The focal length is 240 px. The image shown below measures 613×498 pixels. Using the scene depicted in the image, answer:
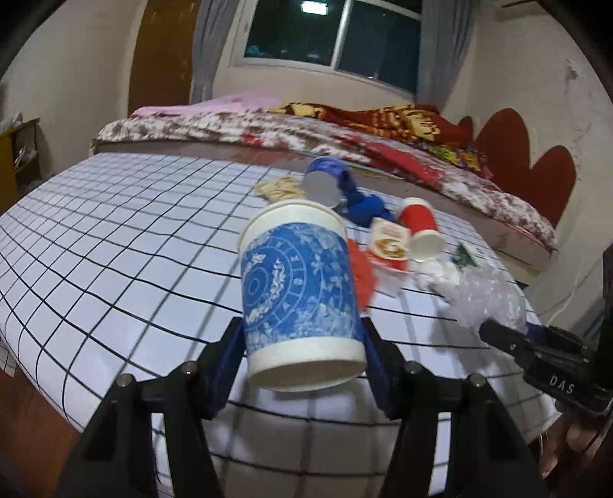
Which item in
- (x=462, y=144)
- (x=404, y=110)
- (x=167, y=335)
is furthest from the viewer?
(x=404, y=110)

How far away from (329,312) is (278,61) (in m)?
2.15

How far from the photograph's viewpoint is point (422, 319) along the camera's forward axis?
21.3 cm

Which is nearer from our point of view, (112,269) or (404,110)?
(112,269)

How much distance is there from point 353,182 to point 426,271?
0.16m

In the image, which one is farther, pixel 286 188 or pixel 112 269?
pixel 286 188

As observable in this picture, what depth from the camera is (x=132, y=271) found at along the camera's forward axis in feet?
0.63

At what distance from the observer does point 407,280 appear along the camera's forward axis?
0.26 metres

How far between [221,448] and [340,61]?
7.342ft

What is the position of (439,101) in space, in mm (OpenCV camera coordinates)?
(1186, -1347, 1369)

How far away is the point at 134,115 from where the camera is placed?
0.54 m

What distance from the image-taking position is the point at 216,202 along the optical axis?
332mm

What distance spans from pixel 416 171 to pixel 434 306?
449 millimetres

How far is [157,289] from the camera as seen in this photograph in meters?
0.18

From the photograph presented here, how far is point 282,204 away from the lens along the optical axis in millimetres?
121

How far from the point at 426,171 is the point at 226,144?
1.769 feet

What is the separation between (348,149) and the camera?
531 millimetres

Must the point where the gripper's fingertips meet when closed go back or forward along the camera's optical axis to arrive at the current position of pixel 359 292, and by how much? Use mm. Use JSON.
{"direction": "forward", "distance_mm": 62}

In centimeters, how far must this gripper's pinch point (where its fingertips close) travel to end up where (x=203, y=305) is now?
9.7

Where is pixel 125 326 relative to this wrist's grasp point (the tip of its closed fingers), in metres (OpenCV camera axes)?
(-0.140, 0.018, 0.016)

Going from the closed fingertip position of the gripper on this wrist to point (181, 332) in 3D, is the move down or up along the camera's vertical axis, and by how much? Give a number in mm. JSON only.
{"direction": "down", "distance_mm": 20}

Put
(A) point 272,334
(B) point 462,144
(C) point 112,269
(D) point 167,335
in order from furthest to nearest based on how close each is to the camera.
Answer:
(B) point 462,144
(C) point 112,269
(D) point 167,335
(A) point 272,334

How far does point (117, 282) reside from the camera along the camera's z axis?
17.6 cm

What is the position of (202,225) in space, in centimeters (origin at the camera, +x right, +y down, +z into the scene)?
(-12.2, -4.4, 27.5)

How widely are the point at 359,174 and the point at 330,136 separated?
12.0 centimetres

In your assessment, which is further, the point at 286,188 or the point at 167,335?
the point at 286,188

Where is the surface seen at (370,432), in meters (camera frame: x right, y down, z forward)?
(0.048, 0.115, 0.121)
